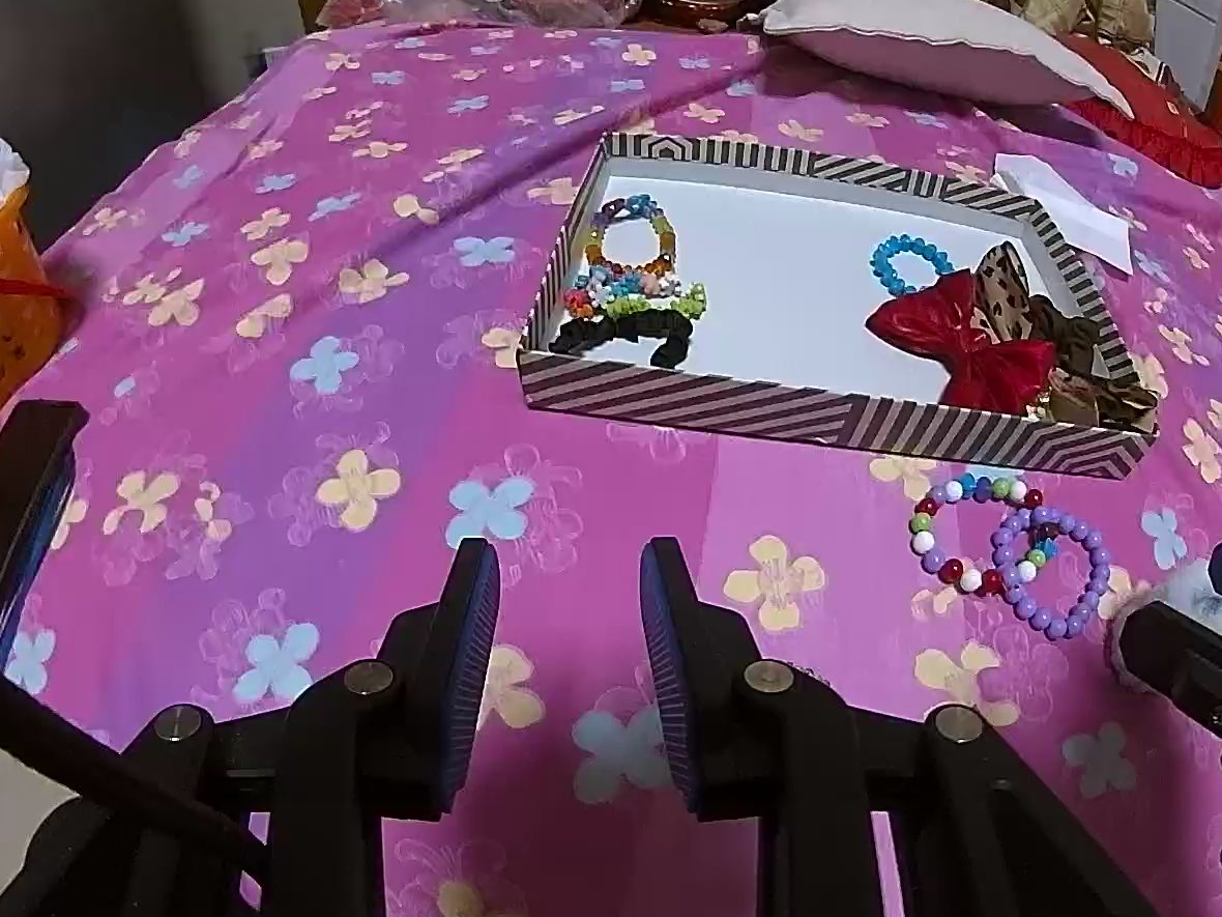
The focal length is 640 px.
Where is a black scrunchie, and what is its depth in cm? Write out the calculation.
Location: (672, 326)
Edge pixels: (563, 324), (689, 342)
Span in pixels = √((689 − 563)² + (342 − 324)²) = 127 px
Physical span ≈ 6.4 cm
Distance = focal length × physical span / span in pixels = 640 × 6.4 / 127 = 32.3 cm
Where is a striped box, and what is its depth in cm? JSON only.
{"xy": [557, 382], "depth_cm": 28.6}
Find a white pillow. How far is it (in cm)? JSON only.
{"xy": [902, 31], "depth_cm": 47.1}
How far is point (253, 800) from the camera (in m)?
0.063
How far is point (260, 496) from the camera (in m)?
0.275
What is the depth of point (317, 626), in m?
0.232
